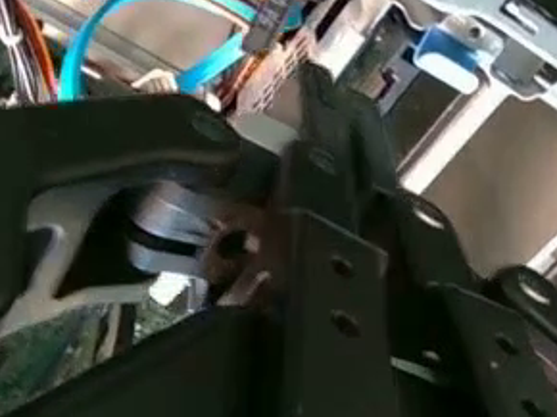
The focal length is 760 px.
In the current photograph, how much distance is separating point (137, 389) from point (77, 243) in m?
0.032

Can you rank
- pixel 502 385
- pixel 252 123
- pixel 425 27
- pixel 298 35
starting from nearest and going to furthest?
pixel 502 385 → pixel 252 123 → pixel 425 27 → pixel 298 35

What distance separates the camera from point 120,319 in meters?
0.378

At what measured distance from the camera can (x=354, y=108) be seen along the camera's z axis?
15.4 centimetres

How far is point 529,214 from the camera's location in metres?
0.262

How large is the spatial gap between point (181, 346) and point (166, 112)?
0.139ft

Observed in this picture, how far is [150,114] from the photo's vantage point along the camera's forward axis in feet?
0.356

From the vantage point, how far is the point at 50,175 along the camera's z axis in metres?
0.088

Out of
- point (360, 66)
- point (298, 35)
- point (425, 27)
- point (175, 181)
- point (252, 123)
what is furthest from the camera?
point (298, 35)

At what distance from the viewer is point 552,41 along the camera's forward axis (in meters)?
0.177

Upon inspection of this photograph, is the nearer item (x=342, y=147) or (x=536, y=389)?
(x=536, y=389)

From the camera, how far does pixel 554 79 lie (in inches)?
7.68

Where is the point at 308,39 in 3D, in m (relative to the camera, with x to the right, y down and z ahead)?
(0.009, -0.053, 0.238)

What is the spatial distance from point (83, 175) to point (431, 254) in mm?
55

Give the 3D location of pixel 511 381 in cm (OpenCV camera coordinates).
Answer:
(2.7, 2.0, 8.8)

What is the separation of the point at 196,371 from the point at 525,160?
0.740 feet

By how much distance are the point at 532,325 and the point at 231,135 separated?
54 mm

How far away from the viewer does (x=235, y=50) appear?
28.3 cm

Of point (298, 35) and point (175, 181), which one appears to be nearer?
point (175, 181)

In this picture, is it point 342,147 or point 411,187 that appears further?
point 411,187

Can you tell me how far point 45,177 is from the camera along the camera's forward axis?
8.8 cm

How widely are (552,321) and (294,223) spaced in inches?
1.76

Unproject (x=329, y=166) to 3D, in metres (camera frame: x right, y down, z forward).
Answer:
(0.008, -0.007, 0.128)
